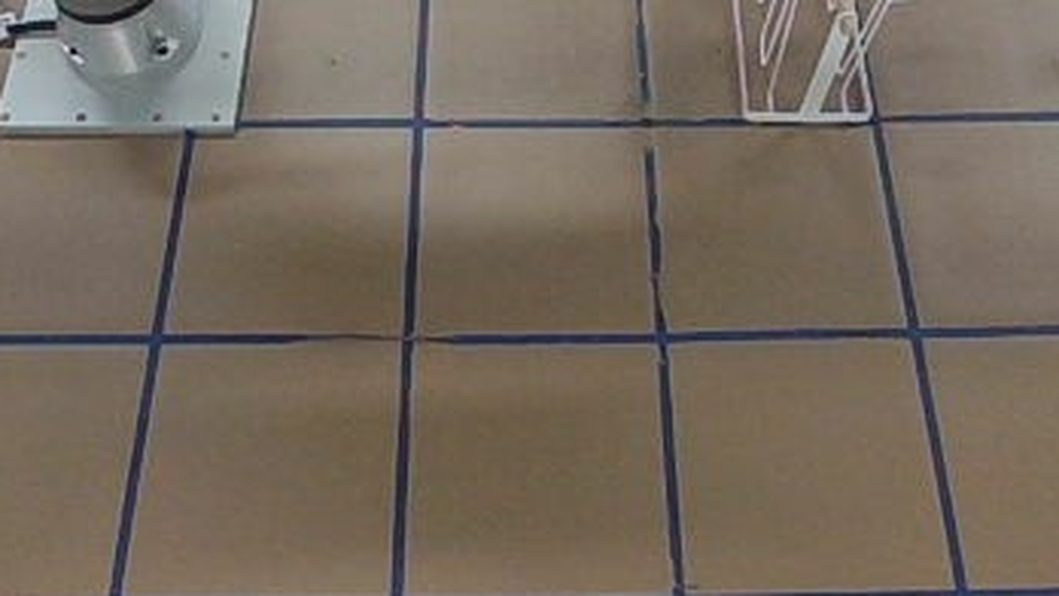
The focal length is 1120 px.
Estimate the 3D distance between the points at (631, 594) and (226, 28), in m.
0.72
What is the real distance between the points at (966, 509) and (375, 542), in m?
0.51
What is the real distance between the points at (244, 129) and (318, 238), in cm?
15.7
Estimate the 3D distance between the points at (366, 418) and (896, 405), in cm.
48.4
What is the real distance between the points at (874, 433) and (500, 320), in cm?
35.6
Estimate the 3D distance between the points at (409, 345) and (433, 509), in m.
0.15
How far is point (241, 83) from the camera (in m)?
1.20
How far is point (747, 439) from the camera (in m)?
1.01
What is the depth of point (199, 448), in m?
1.01
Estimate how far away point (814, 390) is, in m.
1.03
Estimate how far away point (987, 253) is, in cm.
109.7
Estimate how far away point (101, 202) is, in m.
1.14
